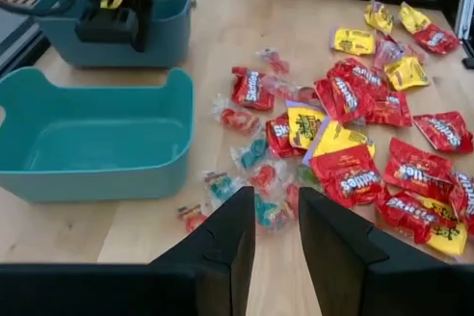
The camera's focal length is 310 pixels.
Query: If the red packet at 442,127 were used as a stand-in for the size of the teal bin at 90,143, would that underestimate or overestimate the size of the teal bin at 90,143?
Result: underestimate
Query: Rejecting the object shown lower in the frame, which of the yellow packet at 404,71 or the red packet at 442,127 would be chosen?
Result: the yellow packet
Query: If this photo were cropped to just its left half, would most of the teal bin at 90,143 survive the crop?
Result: yes
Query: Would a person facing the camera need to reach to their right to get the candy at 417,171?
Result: no
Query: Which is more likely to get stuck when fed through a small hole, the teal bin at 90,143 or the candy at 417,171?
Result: the teal bin
